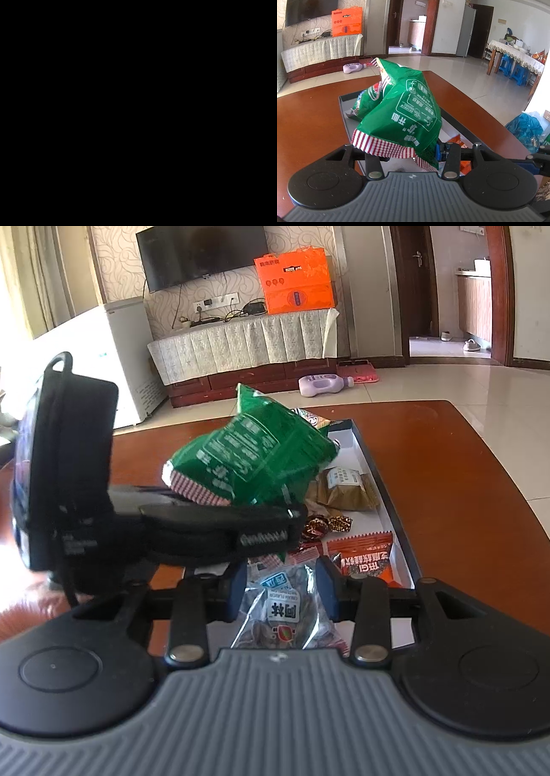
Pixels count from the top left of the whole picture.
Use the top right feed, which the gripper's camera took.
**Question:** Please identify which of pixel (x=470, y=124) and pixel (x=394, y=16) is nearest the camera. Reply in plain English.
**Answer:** Going with pixel (x=470, y=124).

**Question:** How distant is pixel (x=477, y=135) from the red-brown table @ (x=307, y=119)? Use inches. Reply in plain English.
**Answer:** Approximately 14.6 inches.

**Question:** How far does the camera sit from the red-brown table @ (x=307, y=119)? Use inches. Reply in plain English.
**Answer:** 8.1 inches from the camera.

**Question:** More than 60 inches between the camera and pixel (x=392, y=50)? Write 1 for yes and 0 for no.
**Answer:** 1

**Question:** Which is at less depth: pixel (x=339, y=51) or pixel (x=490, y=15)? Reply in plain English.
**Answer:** That would be pixel (x=339, y=51).

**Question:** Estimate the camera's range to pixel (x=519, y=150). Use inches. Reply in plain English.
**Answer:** Approximately 8.5 inches.

